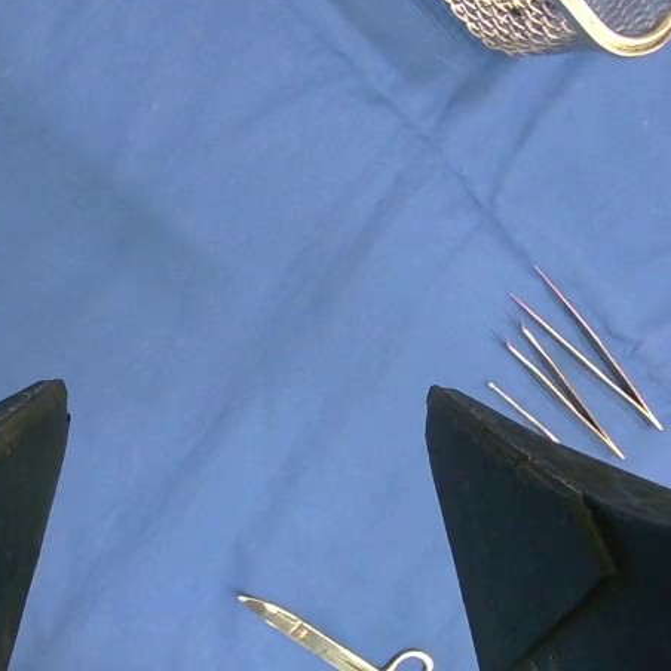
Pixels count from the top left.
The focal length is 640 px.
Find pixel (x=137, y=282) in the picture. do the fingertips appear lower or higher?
lower
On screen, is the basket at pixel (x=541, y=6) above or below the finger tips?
above
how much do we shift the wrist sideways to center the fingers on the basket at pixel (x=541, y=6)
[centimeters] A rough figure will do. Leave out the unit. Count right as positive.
+10
